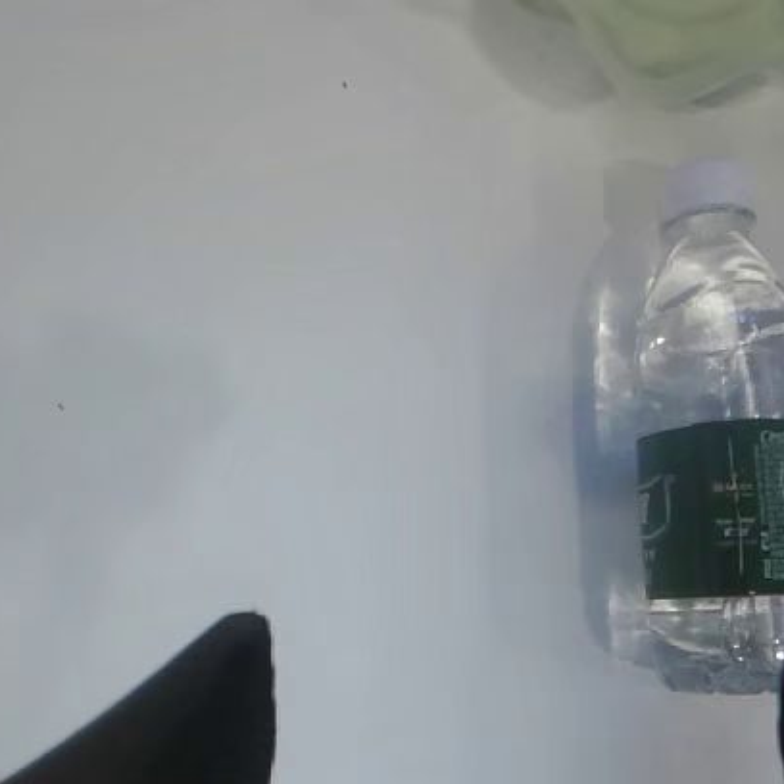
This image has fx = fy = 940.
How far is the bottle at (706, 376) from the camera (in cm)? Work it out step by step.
Actual size ≈ 17.5 cm
Edge pixels: (692, 164), (728, 692)
Size in pixels = √((728 - 692)² + (692 - 164)²) = 529 px
Depth = focal length · actual size / size in pixels = 940 · 17.5 / 529 = 31.1 cm
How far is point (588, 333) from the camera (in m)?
0.35
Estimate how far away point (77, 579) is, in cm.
31.4
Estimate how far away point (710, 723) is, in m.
0.33
